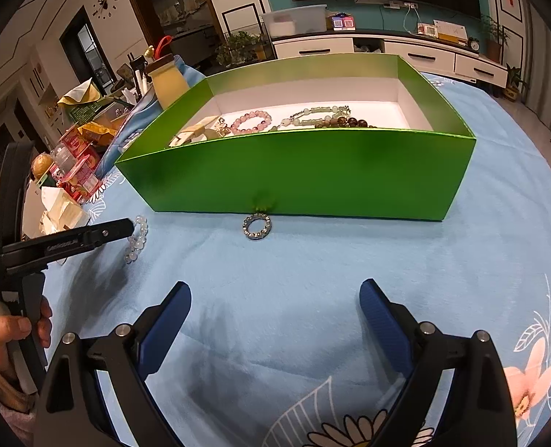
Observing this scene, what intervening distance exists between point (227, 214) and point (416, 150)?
0.150 meters

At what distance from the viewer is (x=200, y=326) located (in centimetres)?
13.2

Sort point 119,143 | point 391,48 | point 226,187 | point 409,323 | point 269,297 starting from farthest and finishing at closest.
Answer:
point 391,48 > point 119,143 > point 226,187 > point 269,297 > point 409,323

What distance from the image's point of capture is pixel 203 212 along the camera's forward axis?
196 mm

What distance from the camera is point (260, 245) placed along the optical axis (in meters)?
0.160

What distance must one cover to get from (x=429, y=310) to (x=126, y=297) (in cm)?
23.0

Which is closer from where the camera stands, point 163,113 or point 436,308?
point 436,308

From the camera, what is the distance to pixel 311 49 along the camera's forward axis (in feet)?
4.182

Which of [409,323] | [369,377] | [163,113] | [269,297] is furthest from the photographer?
[163,113]

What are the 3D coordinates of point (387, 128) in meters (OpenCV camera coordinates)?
(0.055, -0.047, 0.093)

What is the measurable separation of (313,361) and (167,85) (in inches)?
18.31

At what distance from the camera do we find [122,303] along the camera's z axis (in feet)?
0.512

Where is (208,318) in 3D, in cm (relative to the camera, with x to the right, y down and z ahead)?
(-4.4, 6.3, 13.5)

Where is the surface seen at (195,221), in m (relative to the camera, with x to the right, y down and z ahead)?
(-0.072, -0.002, 0.192)

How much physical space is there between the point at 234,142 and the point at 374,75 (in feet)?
0.745

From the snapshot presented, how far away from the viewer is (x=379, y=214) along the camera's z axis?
14.5 centimetres

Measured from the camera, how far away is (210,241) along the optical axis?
17.4 cm

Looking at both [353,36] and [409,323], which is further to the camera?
[353,36]

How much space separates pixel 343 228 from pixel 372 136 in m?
0.072

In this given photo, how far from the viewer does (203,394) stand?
0.103 m

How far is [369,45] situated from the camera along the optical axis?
119.1cm

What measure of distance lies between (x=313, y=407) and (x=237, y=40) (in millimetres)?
2088

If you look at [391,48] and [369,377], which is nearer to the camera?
[369,377]
